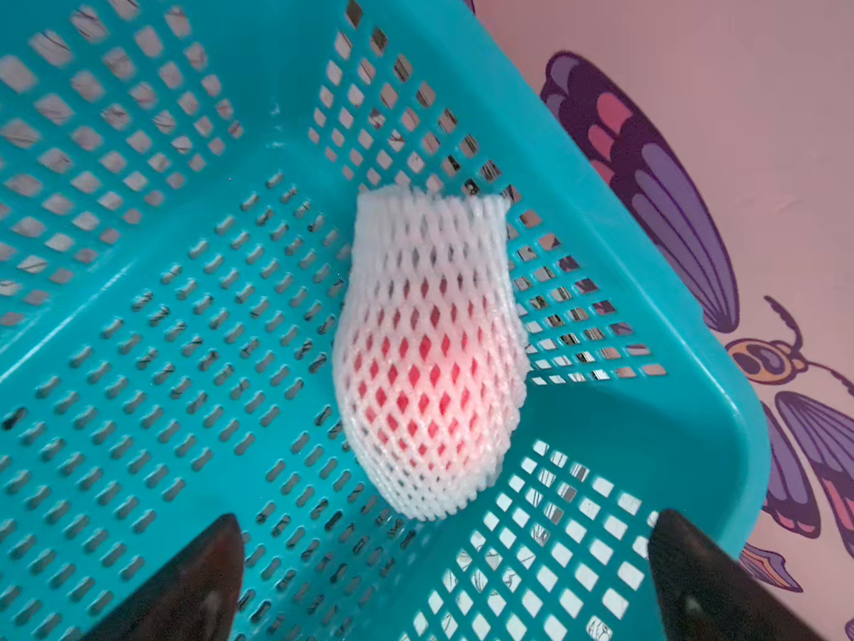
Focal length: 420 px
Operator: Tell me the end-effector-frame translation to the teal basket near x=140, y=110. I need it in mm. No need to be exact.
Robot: left 101, then up 79, then forward 85
